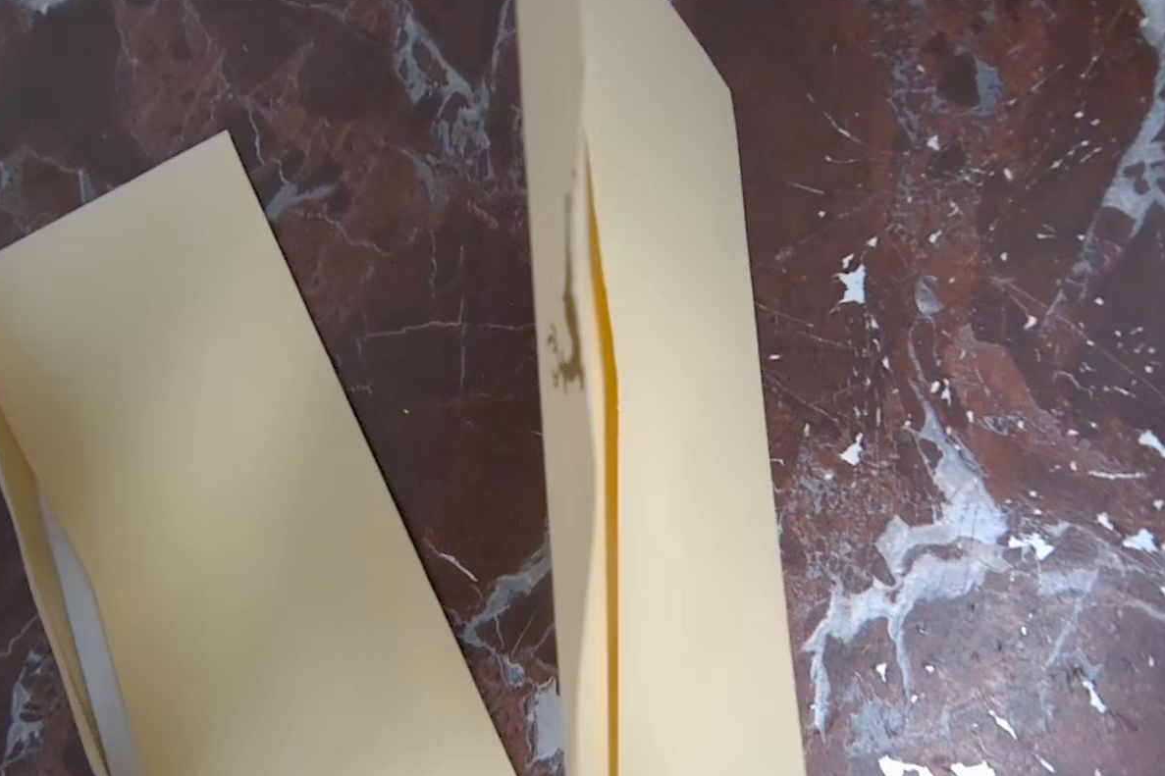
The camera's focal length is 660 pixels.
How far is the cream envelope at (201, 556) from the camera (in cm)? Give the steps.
Real size: about 10.9 cm
Edges: (45, 625), (381, 477)
Apparent size = sqrt((381 - 45)^2 + (625 - 477)^2) = 367 px
Depth = focal length * real size / apparent size = 660 * 10.9 / 367 = 19.6 cm
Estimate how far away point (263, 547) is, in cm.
20.5
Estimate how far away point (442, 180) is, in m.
0.218
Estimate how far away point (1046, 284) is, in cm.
20.7
